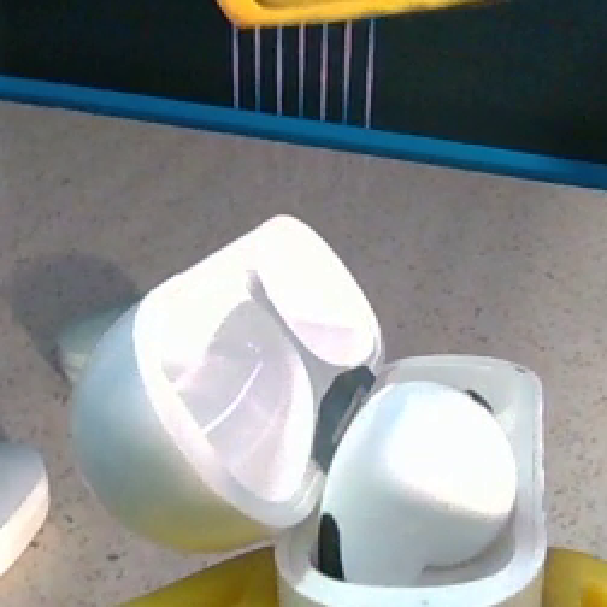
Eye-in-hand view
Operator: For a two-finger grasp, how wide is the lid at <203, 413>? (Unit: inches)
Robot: 0.8 inches
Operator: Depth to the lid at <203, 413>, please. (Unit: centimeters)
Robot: 6.9 centimeters
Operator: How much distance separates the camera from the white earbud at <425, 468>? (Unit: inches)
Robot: 2.8 inches
